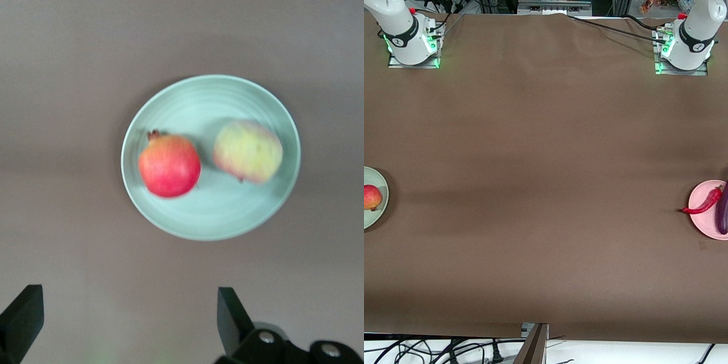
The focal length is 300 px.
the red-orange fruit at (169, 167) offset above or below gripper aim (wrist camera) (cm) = up: 5.9
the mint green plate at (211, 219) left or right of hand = right
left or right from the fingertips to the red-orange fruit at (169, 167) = right
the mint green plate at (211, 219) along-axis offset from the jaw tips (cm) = 26.7
